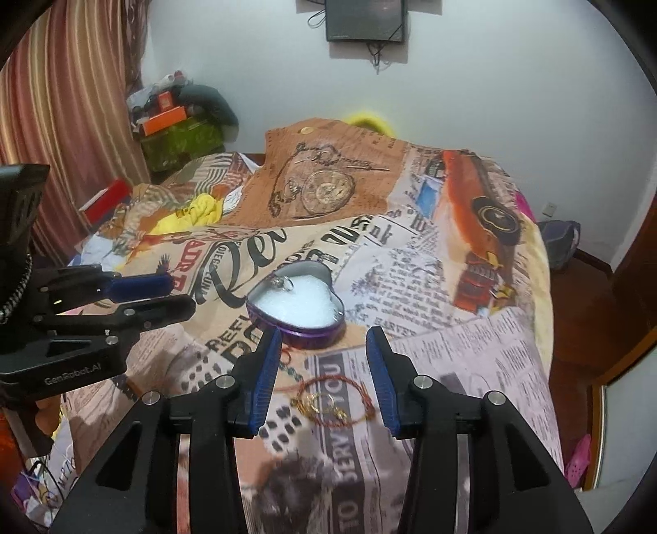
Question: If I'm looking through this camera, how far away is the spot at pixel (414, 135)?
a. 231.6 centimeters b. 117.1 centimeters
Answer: b

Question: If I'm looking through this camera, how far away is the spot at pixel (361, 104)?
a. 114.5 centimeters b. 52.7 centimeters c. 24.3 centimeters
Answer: a

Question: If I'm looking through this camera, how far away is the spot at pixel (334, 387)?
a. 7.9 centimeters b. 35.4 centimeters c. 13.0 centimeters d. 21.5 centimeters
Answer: d

